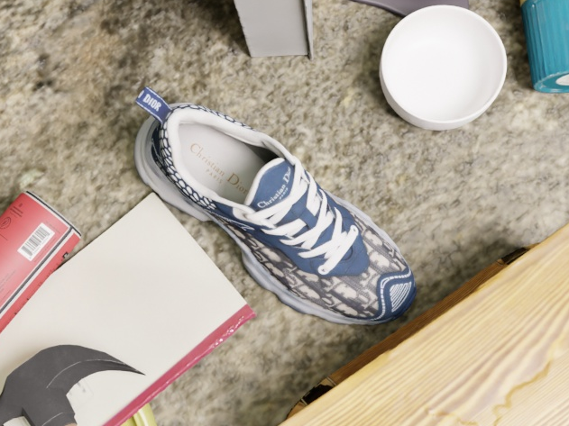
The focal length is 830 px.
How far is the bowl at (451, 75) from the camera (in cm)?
71.2
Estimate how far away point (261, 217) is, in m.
0.600
